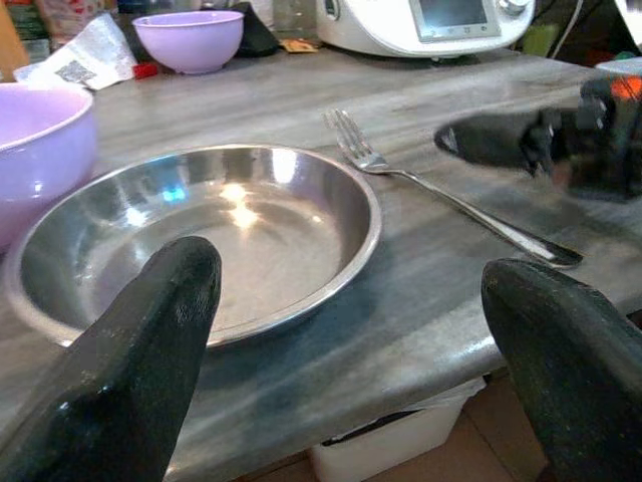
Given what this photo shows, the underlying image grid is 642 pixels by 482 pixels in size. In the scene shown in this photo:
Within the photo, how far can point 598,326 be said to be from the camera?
0.07 metres

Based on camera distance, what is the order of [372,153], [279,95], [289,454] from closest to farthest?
1. [289,454]
2. [372,153]
3. [279,95]

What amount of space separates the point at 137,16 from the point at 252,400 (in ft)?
1.91

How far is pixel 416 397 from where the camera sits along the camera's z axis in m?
0.15

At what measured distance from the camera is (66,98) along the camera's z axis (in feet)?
0.81

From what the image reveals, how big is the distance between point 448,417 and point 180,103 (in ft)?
2.32

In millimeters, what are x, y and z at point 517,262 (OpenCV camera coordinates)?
(44, 5, 93)

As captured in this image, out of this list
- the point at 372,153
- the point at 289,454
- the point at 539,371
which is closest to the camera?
the point at 539,371

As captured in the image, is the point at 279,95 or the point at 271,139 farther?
the point at 279,95

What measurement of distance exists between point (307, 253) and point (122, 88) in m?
0.41

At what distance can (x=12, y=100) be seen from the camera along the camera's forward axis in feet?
0.82

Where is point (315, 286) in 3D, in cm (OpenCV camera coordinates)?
(-0.5, 2.1, 18.4)

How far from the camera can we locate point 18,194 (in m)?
0.18

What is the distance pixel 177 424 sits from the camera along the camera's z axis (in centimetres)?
7.6

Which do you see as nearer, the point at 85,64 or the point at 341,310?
the point at 341,310

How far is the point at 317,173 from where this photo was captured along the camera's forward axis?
22.9 cm

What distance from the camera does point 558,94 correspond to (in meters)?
0.42

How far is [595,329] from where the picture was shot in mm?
65

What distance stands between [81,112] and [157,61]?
1.294ft

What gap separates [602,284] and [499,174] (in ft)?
0.36

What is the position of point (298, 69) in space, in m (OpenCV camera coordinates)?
(-0.036, -0.224, 0.530)

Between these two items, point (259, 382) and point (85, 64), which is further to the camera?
point (85, 64)

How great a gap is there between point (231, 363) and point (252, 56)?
54.7 centimetres
